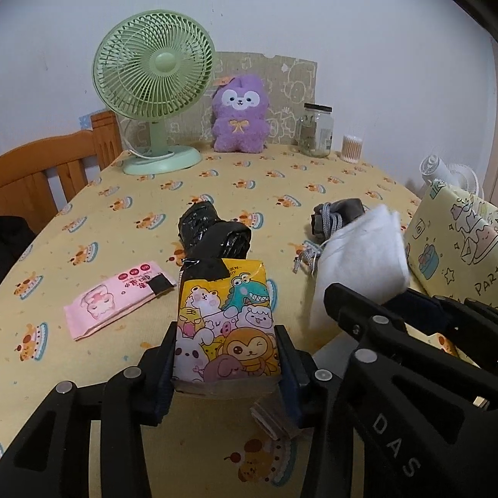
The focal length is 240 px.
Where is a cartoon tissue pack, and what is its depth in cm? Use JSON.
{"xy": [226, 355], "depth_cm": 9.6}
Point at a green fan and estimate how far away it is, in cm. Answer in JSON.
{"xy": [134, 87], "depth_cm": 26.4}
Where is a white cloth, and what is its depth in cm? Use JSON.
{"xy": [364, 256], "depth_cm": 10.9}
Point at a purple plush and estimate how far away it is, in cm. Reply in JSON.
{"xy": [241, 102], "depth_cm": 45.4}
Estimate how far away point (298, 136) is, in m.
0.514
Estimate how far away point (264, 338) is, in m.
0.100
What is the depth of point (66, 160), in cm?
54.3
